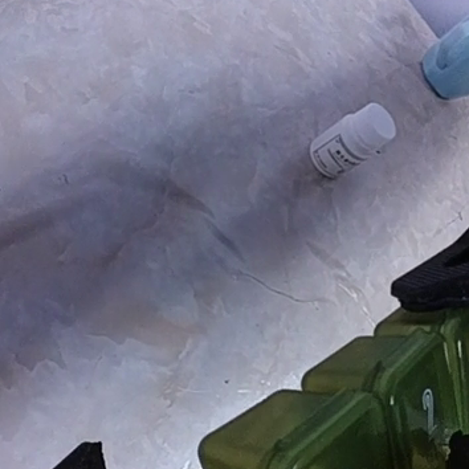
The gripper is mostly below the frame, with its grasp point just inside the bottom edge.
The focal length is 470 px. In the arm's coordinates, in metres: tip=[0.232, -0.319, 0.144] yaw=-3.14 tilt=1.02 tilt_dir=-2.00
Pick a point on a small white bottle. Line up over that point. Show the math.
Small white bottle: at (363, 131)
Where the gripper would land: (277, 467)
Error right in the image ≈ 0.130 m
Error up in the image ≈ 0.196 m
Image right, in the arm's axes = (cos(yaw), sin(yaw)) = (cos(-3.14), sin(-3.14)) = (-1.000, -0.002)
Image up, in the arm's axes = (-sin(yaw), cos(yaw)) = (0.002, -1.000)
Move = error right * image right + error up * image up = 0.130 * (-1.000, -0.002) + 0.196 * (0.002, -1.000) = (-0.130, -0.196) m
New position = tip + move = (0.232, -0.319) + (-0.130, -0.196) = (0.102, -0.515) m
Length of the move = sqrt((-0.130)^2 + (-0.196)^2) = 0.235 m
Lined up before moving (within 0.02 m)? 0.235 >= 0.02, so no
